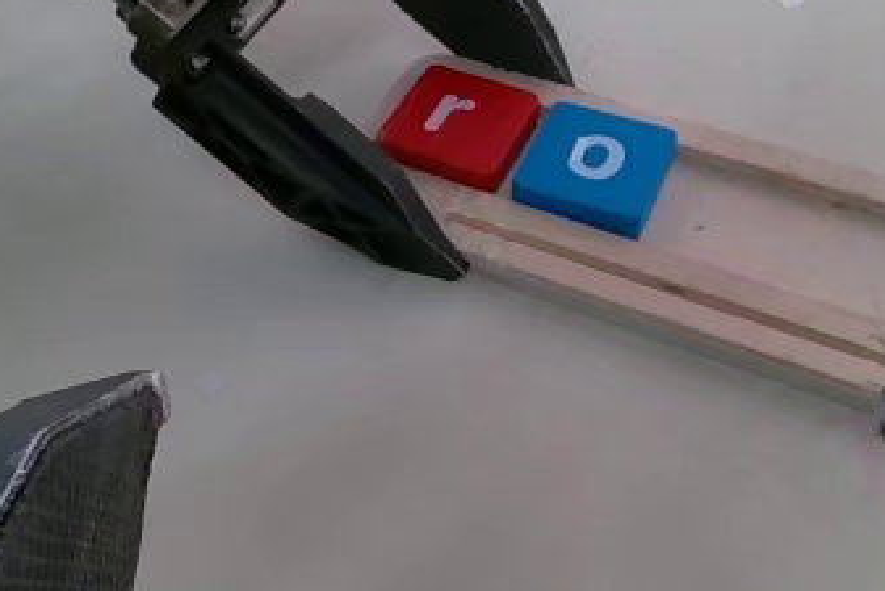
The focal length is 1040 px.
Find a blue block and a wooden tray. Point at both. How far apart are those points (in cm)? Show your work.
Blue block: pixel (594, 169), depth ≈ 24.0 cm
Wooden tray: pixel (852, 282), depth ≈ 22.6 cm
Gap across the image ≈ 6.0 cm
Depth gap = 24.0 - 22.6 = 1.4 cm
Distance = √(gap across the image² + depth gap²) = √(6.0² + 1.4²) = 6.2 cm
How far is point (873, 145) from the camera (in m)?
0.248
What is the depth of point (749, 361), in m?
0.218
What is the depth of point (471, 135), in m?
0.248
